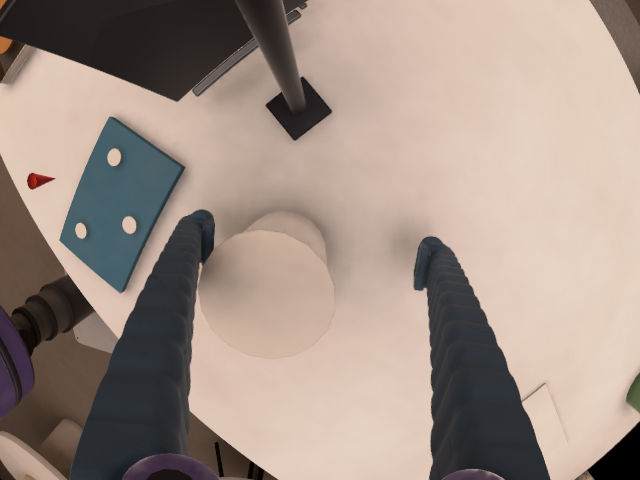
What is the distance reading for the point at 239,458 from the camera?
1.429 metres

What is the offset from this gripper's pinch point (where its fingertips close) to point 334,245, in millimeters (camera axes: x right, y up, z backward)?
(19, 1, -42)

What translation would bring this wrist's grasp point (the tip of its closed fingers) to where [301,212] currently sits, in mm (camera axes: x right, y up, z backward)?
(-16, 35, -34)

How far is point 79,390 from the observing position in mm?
1360

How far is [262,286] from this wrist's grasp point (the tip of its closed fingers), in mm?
96

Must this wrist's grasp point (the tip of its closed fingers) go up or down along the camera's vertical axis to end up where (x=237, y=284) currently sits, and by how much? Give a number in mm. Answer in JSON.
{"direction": "down", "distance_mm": 24}

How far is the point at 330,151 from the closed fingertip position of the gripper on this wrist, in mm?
100

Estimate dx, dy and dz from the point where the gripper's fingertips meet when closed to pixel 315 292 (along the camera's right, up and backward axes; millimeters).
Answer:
(1, -29, 85)

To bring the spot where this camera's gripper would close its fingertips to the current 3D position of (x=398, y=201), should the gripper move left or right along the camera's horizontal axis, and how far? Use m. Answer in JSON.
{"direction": "right", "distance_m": 0.087}

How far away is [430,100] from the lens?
12.23 inches

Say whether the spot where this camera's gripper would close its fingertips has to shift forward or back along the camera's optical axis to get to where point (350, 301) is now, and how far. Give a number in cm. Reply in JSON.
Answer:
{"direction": "forward", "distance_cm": 5.6}

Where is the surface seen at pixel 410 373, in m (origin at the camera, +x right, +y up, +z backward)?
(0.117, -0.172, -0.382)

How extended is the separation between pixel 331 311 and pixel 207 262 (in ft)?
0.303

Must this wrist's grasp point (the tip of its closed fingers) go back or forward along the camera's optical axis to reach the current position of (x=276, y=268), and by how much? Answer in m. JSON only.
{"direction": "back", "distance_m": 0.088}

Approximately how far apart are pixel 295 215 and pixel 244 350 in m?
0.143

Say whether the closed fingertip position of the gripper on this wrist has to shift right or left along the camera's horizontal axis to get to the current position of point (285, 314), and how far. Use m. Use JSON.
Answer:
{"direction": "left", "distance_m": 0.020}

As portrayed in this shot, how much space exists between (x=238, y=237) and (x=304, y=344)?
0.297 feet

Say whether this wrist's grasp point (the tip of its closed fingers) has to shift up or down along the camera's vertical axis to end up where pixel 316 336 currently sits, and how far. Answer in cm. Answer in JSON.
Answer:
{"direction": "down", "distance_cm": 6.3}

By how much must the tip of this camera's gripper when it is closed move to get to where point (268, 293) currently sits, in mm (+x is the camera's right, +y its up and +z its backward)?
(-32, -30, 84)

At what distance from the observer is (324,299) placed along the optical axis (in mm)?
219
